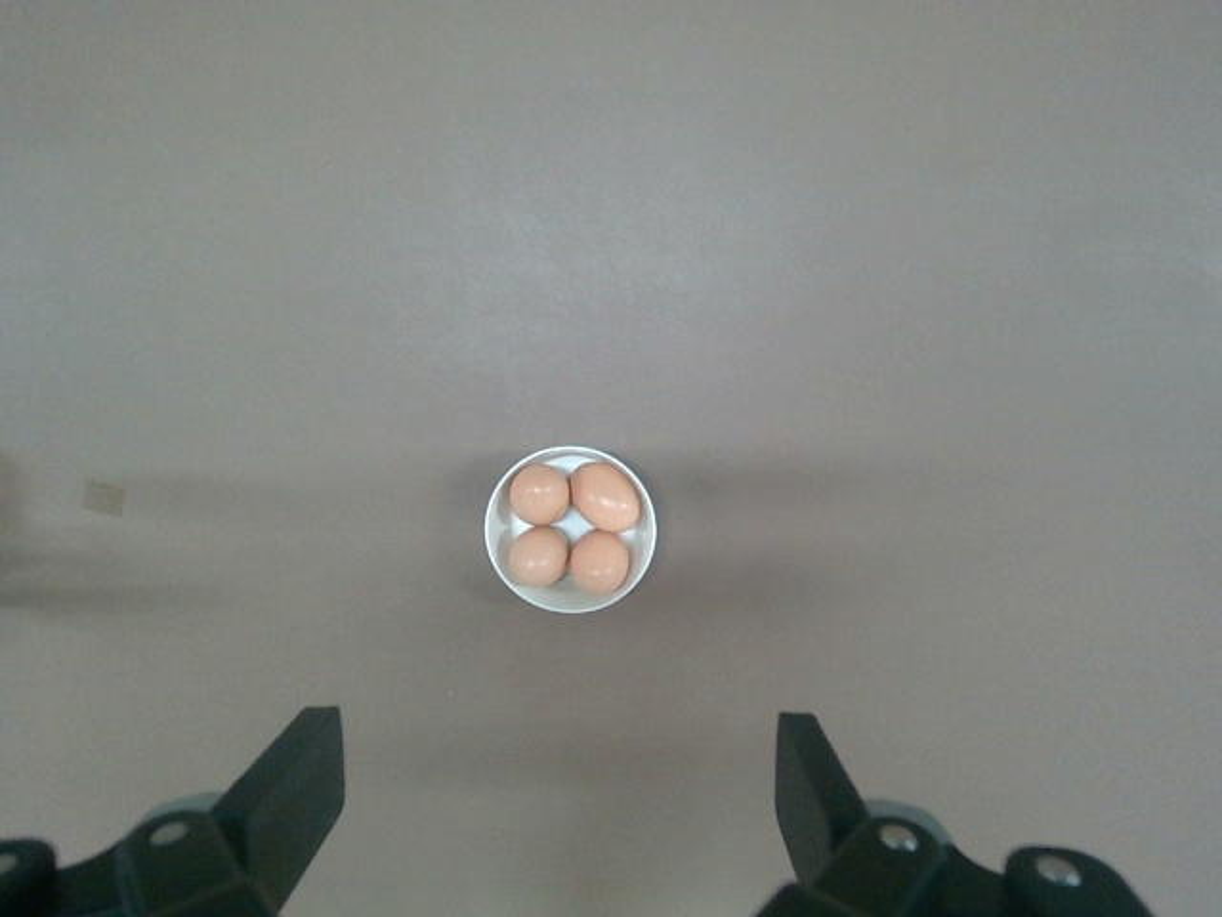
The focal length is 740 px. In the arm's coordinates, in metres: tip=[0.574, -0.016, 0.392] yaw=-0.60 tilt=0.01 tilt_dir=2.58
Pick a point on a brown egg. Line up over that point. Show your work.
Brown egg: at (604, 495)
Where the gripper would land: (600, 488)
Error right in the picture ≈ 0.003 m
Error up in the picture ≈ -0.006 m
Picture right, in the arm's axes = (cos(yaw), sin(yaw)) = (cos(-0.60), sin(-0.60)) = (0.825, -0.565)
Picture up, in the arm's axes = (-sin(yaw), cos(yaw)) = (0.565, 0.825)
Move = error right × picture right + error up × picture up = 0.003 × (0.825, -0.565) + (-0.006) × (0.565, 0.825) = (-0.001, -0.007) m
Goal = tip + move = (0.574, -0.016) + (-0.001, -0.007) = (0.573, -0.023) m
Length of the move = √((-0.001)² + (-0.007)²) = 0.007 m
Lined up already (within 0.02 m)? 0.007 < 0.02, so yes
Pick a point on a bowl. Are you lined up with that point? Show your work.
Bowl: at (562, 597)
Where the gripper would land: (600, 488)
Error right in the picture ≈ -0.028 m
Error up in the picture ≈ -0.079 m
Picture right, in the arm's axes = (cos(yaw), sin(yaw)) = (cos(-0.60), sin(-0.60)) = (0.825, -0.565)
Picture up, in the arm's axes = (-sin(yaw), cos(yaw)) = (0.565, 0.825)
Move = error right × picture right + error up × picture up = -0.028 × (0.825, -0.565) + (-0.079) × (0.565, 0.825) = (-0.068, -0.049) m
Goal = tip + move = (0.574, -0.016) + (-0.068, -0.049) = (0.506, -0.065) m
Length of the move = √((-0.068)² + (-0.049)²) = 0.084 m
Lined up (within 0.02 m)? 0.084 ≥ 0.02, so no
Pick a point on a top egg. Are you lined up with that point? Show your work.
Top egg: at (541, 486)
Where the gripper would land: (600, 488)
Error right in the picture ≈ -0.041 m
Error up in the picture ≈ 0.003 m
Picture right, in the arm's axes = (cos(yaw), sin(yaw)) = (cos(-0.60), sin(-0.60)) = (0.825, -0.565)
Picture up, in the arm's axes = (-sin(yaw), cos(yaw)) = (0.565, 0.825)
Move = error right × picture right + error up × picture up = -0.041 × (0.825, -0.565) + 0.003 × (0.565, 0.825) = (-0.032, 0.026) m
Goal = tip + move = (0.574, -0.016) + (-0.032, 0.026) = (0.542, 0.010) m
Length of the move = √((-0.032)² + 0.026²) = 0.041 m
Lined up (within 0.02 m)? 0.041 ≥ 0.02, so no
